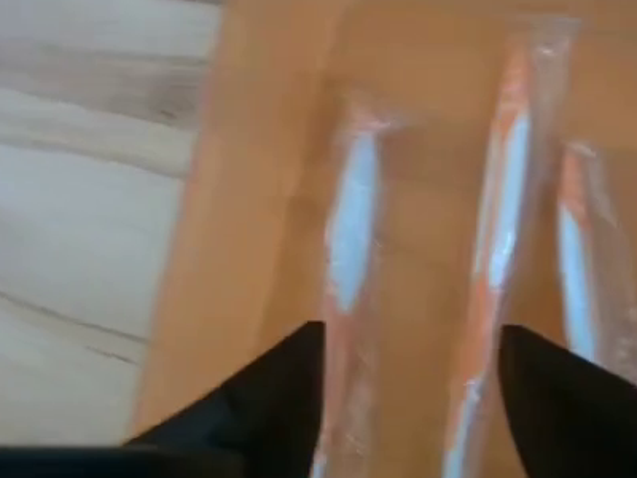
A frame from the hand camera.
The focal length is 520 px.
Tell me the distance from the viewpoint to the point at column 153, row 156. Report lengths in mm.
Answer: The point at column 153, row 156 sits about 198 mm away.
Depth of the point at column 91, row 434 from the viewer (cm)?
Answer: It's roughly 20.0 cm from the lens.
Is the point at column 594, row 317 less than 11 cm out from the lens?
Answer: no
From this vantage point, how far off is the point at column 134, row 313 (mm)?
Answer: The depth is 198 mm.
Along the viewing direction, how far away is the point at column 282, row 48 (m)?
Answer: I'd say 0.190 m.
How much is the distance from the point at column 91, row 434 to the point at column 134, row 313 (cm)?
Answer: approx 4.9 cm
